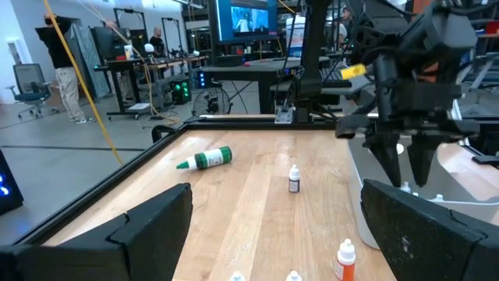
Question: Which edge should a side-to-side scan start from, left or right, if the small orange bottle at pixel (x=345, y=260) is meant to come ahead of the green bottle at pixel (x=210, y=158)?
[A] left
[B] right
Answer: B

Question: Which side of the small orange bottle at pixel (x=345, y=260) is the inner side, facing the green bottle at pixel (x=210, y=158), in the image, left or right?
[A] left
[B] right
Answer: A

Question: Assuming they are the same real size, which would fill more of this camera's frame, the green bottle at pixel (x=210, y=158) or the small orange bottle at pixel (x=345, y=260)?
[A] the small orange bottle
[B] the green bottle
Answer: A

